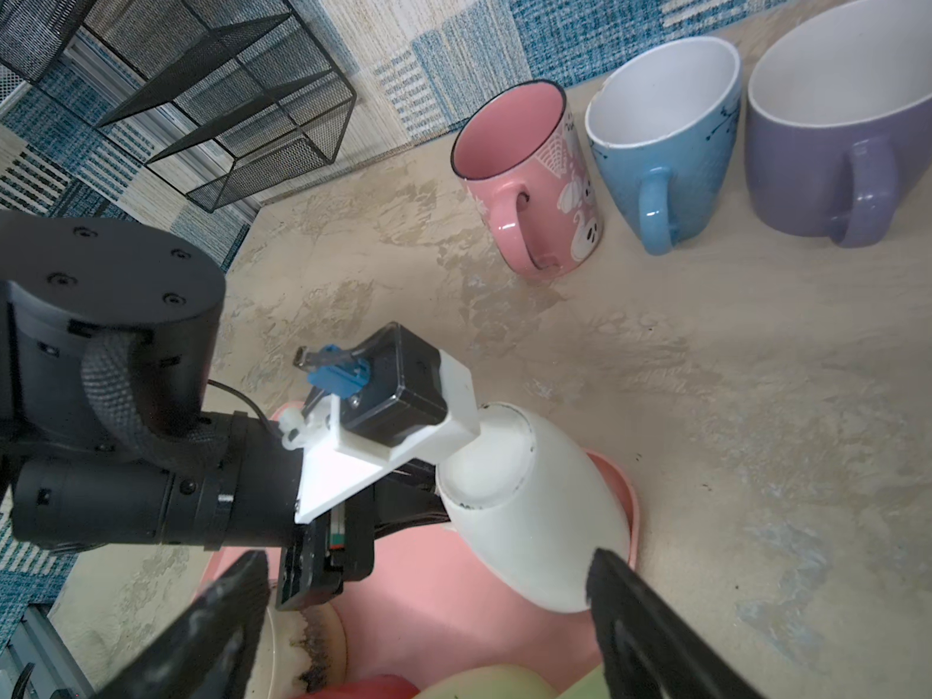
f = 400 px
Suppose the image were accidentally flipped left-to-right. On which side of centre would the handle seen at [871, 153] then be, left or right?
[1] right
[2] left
[2] left
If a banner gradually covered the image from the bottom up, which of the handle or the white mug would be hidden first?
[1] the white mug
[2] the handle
[1] the white mug
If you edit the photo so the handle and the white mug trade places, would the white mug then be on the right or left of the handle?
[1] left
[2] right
[2] right
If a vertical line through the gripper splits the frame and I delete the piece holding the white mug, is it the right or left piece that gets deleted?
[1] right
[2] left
[1] right
